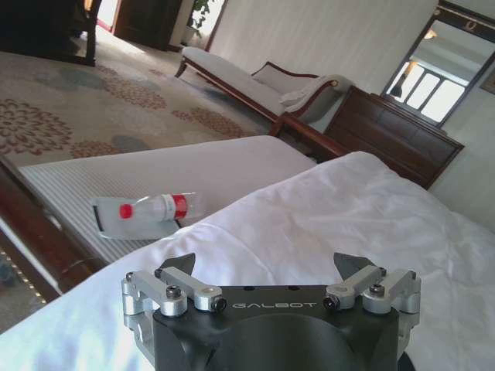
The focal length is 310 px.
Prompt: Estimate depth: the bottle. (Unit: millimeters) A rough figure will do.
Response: Maybe 703 mm.

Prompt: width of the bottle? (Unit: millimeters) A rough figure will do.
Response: The bottle: about 60 mm.

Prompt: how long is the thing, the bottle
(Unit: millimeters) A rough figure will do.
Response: Probably 207 mm.

